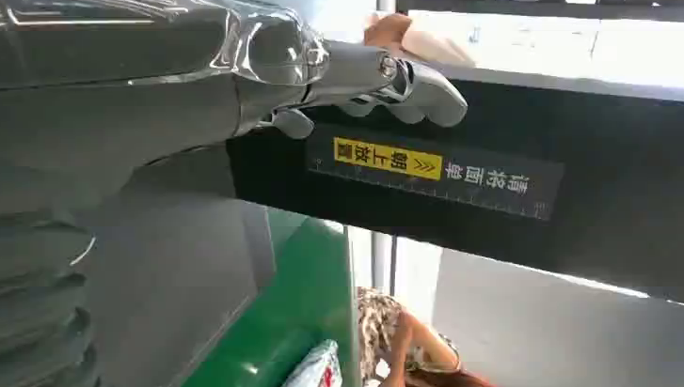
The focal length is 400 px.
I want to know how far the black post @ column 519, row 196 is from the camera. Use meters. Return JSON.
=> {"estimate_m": 0.297}
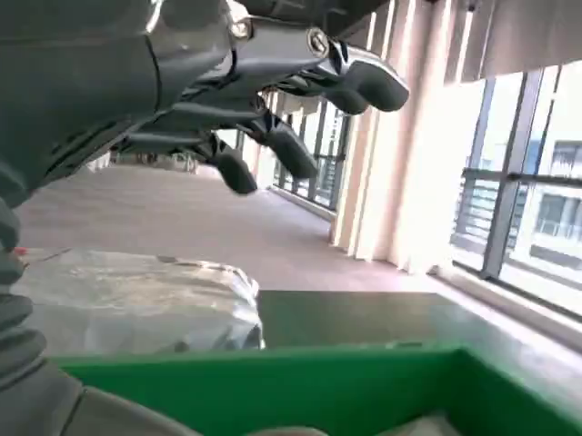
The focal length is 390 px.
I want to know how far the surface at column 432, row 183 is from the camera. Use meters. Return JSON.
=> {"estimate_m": 2.271}
